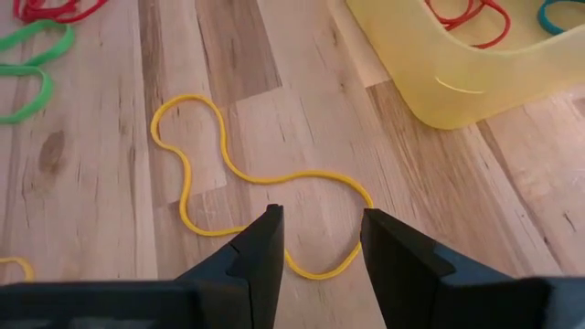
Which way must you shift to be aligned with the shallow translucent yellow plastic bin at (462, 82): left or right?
Right

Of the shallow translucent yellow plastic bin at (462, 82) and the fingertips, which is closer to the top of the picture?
The shallow translucent yellow plastic bin at (462, 82)

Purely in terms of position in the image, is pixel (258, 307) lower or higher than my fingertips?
Lower

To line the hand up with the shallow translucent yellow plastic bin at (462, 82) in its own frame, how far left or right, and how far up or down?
4.7 cm to the right; 4.7 cm up

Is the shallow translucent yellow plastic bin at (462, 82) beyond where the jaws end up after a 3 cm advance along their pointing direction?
No

